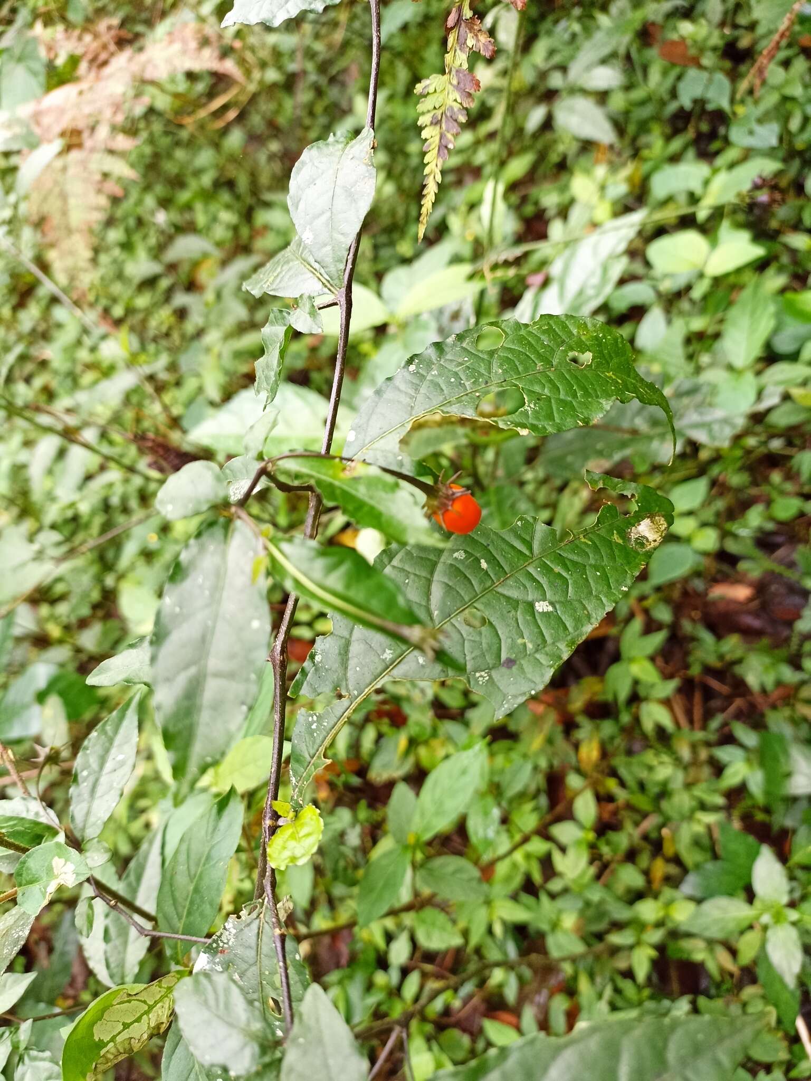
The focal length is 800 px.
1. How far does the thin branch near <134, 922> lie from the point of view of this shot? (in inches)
Its depth is about 9 inches.
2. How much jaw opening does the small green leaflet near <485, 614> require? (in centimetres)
It's about 5 centimetres across.
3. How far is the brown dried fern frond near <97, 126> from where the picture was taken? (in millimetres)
About 488 millimetres.
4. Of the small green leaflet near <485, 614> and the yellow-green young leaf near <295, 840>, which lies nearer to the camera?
That would be the yellow-green young leaf.
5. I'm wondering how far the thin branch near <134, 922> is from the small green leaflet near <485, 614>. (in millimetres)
Approximately 128 millimetres.
